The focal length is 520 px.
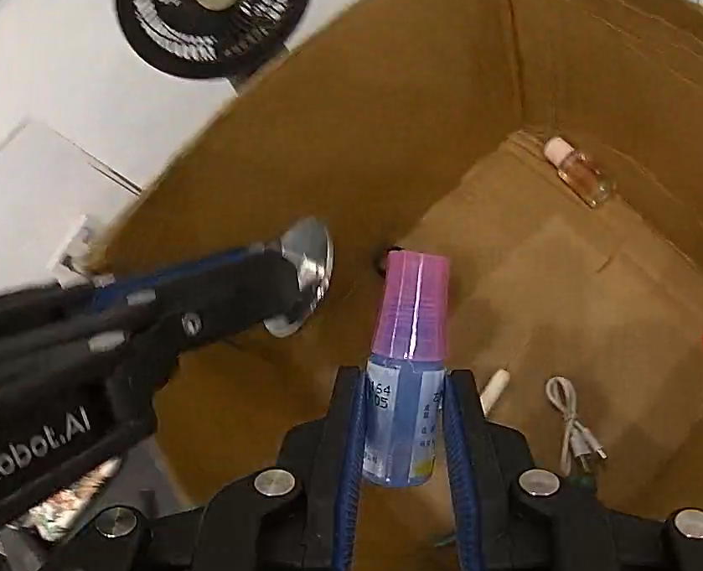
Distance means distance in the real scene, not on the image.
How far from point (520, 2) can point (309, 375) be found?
30.0 centimetres

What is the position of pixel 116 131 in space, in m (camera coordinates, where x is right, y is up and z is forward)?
(-0.539, 0.337, 1.046)

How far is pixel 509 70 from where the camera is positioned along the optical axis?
1.074ft

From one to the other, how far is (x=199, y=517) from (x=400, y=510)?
0.946ft

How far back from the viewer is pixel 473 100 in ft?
1.082

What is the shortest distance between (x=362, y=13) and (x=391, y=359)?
0.188 m

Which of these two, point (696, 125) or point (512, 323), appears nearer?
point (696, 125)

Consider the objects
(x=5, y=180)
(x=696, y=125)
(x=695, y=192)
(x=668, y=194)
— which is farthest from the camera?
(x=5, y=180)

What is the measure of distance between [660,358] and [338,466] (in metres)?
0.303

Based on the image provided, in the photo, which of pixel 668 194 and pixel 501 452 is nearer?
pixel 501 452

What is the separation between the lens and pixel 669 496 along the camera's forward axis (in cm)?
22.3

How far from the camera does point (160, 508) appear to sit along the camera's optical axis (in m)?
0.409

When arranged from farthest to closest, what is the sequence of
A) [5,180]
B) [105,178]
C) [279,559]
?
[105,178] → [5,180] → [279,559]

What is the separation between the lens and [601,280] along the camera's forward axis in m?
0.334

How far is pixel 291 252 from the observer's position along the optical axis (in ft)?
0.514

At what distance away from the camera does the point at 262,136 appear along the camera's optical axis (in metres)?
0.247

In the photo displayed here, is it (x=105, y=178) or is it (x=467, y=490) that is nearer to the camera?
(x=467, y=490)

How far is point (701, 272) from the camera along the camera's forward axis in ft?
1.004

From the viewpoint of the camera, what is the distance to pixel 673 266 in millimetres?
317

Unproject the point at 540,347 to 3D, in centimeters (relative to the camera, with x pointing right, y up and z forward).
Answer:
(12.8, -4.4, 33.6)

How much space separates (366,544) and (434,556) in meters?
0.088

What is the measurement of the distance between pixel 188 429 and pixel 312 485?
0.477 feet

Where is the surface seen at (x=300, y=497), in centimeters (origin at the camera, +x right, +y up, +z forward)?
(-0.9, -3.4, 7.7)
